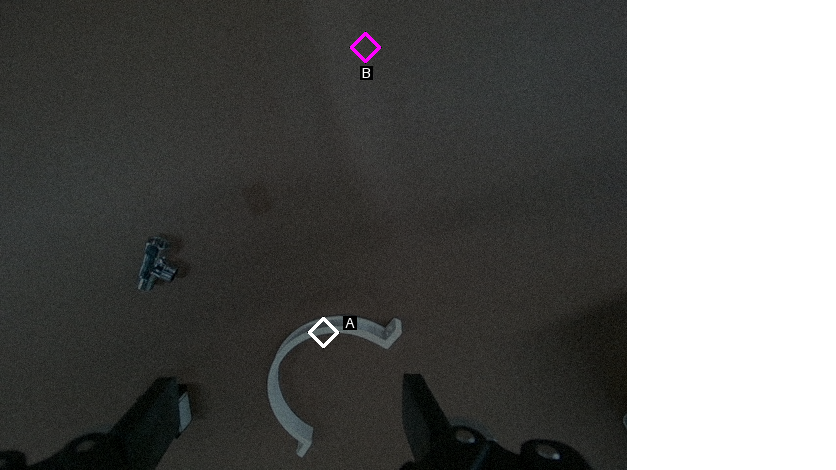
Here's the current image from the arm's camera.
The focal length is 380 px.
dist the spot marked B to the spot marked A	27.8 centimetres.
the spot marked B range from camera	33.7 centimetres.
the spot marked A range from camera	39.7 centimetres.
